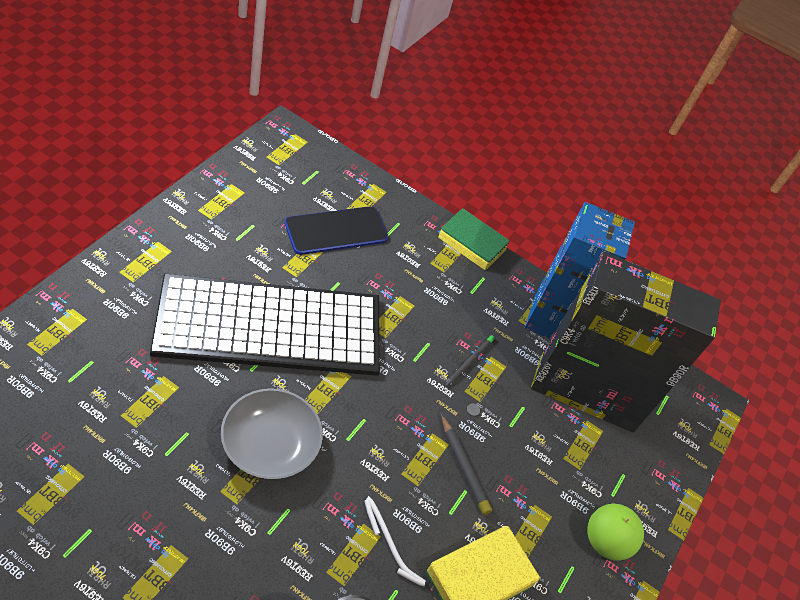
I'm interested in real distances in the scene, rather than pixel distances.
Input: Please give distance of point (631, 512) from point (662, 387).
Output: My estimate is 16.6 centimeters.
Input: Could you estimate how far the phone at (335, 230) is from the camera?
Output: Roughly 131.1 centimeters from the viewpoint.
Input: Judge whether the box at (625, 342) lies more than 200 centimeters away from the camera. Yes or no?
Output: No
Input: Where along the depth axis is the keyboard at (267, 325), counting from the camera?
Output: Roughly 117.3 centimeters.
Input: Check: the marker at (466, 468) nearer than 200 centimeters to camera? Yes or no?
Output: Yes
Input: Farther one, point (631, 512) or point (389, 41)?
Output: Point (389, 41), I'd say.
